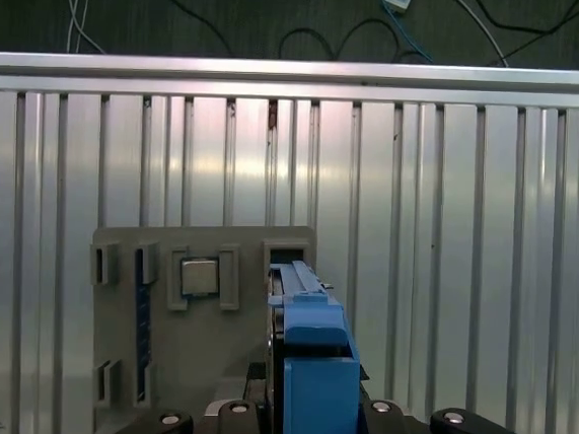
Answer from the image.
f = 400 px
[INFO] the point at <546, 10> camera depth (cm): 128.1
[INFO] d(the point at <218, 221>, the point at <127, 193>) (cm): 9.1
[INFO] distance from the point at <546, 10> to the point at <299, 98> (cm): 130.4
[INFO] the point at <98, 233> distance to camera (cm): 36.5
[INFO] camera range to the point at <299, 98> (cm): 38.8
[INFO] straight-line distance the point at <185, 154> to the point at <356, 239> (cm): 18.3
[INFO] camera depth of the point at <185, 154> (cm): 38.4
